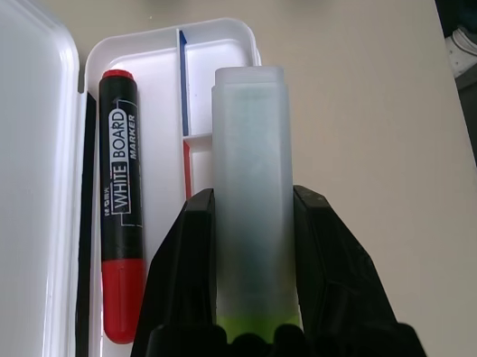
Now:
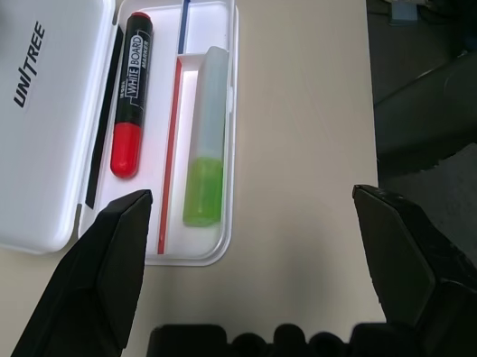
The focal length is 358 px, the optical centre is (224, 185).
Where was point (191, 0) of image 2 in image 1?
[188, 41]
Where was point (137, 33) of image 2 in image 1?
[117, 106]
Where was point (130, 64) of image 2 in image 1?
[113, 158]
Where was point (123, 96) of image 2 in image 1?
[109, 212]
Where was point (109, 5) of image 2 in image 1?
[71, 65]
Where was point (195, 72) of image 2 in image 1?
[209, 153]
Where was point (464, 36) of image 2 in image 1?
[459, 8]
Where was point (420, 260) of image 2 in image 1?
on the gripper
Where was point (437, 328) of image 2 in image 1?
on the gripper
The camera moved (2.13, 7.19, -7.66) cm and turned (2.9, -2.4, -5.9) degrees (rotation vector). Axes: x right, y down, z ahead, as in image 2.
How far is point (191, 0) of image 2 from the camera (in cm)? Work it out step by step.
Same point in image 1: (188, 41)
Lens distortion: small
Without the rotation = (188, 41) rotated by (-2.9, 2.4, 5.9) degrees = (217, 60)
Disparity in y = 60 − 0 = 60 px
Pixels from centre = 60 − 185 = -125 px
Depth = (focal length × move down − pixels from centre × move ahead) ÷ disparity = (358 × 7.19 − (-125) × (-7.66)) ÷ 60 = (2574.02 − 957.5) ÷ 60 = 1616.52 ÷ 60 = 26.9 cm
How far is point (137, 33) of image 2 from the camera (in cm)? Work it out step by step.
Same point in image 1: (117, 106)
Lens distortion: small
Without the rotation = (117, 106) rotated by (-2.9, 2.4, 5.9) degrees = (142, 116)
Disparity in y = 116 − 33 = 83 px
Pixels from centre = 116 − 185 = -69 px
Depth = (focal length × move down − pixels from centre × move ahead) ÷ disparity = (358 × 7.19 − (-69) × (-7.66)) ÷ 83 = (2574.02 − 528.54) ÷ 83 = 2045.48 ÷ 83 = 24.6 cm
